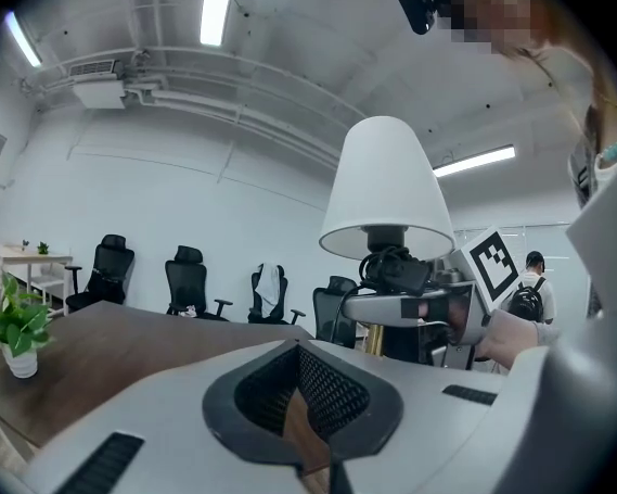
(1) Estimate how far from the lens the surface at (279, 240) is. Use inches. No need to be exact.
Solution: 89 in
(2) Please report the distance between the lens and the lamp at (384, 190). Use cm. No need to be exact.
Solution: 14 cm
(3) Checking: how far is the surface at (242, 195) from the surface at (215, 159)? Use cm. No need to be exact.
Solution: 67 cm
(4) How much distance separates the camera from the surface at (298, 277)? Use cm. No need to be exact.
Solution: 233 cm
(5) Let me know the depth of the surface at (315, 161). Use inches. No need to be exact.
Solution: 106 in
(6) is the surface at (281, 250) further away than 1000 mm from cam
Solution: Yes
